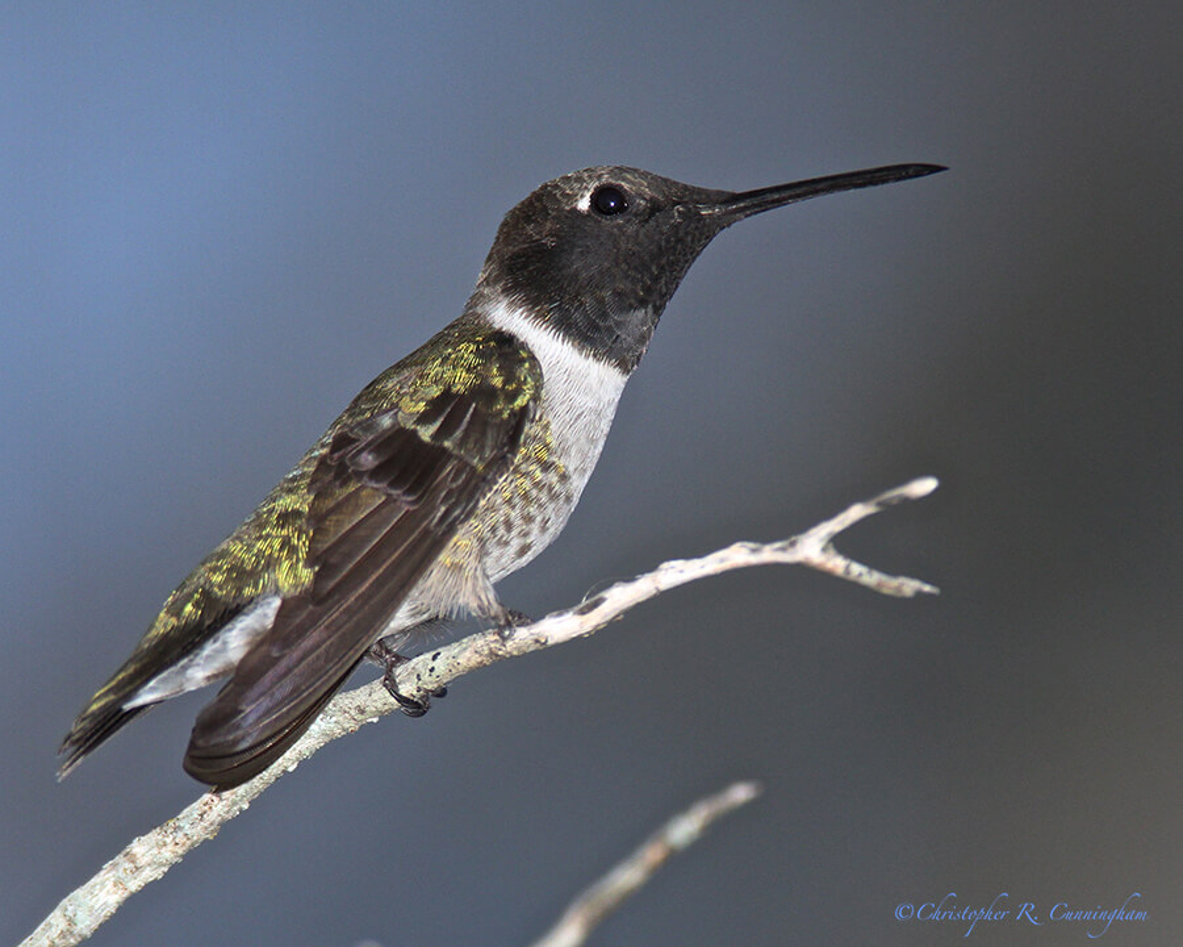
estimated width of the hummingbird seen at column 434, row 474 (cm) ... 1.8
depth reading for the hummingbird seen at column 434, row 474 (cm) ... 13.0
